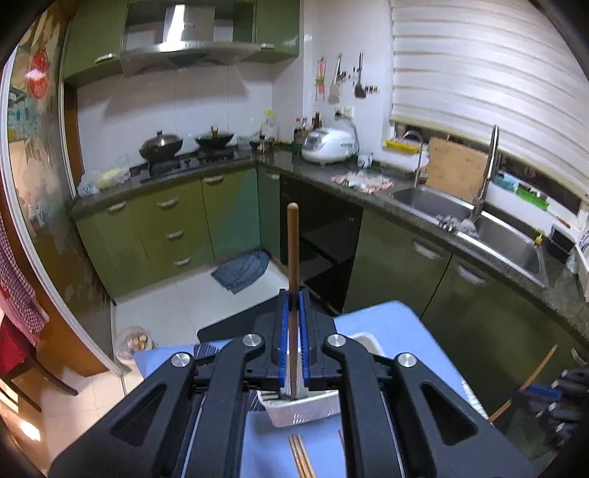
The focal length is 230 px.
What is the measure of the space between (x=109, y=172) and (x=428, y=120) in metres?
2.03

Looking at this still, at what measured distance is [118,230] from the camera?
3.552 feet

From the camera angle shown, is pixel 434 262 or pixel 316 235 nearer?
pixel 434 262

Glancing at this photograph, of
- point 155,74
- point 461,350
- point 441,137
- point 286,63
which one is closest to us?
point 461,350

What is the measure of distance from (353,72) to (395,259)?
4.195 feet

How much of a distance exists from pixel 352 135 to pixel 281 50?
0.89 meters

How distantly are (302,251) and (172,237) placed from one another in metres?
0.85

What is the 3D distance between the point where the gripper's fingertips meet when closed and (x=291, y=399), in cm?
13.8

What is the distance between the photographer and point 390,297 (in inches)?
35.16

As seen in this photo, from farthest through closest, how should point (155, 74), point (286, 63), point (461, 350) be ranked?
point (286, 63) → point (155, 74) → point (461, 350)

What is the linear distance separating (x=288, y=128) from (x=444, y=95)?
4.237 feet

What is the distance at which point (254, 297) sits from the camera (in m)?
1.48

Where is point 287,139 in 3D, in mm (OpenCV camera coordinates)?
(-38, -886, 1843)

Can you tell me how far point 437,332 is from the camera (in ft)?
2.34

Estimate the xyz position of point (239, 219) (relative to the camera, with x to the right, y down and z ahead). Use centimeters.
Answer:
(-38.2, -15.7, 161.5)

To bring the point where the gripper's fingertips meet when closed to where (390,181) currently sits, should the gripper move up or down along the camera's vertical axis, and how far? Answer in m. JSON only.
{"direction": "up", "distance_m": 0.328}

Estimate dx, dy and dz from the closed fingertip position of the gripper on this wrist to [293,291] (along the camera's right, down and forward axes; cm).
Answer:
(0.1, -0.8, -1.0)

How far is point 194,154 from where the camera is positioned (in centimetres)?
154.3

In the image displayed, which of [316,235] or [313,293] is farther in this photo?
[313,293]

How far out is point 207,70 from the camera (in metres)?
1.36

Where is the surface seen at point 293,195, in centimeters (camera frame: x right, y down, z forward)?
(1.1, -25.4, 125.2)

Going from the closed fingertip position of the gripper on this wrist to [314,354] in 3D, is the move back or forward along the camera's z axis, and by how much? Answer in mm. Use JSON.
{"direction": "back", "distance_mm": 55}

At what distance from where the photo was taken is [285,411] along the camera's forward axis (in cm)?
19.4

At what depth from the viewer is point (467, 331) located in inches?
23.32

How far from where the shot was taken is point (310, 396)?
7.78 inches

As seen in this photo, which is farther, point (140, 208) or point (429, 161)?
point (140, 208)
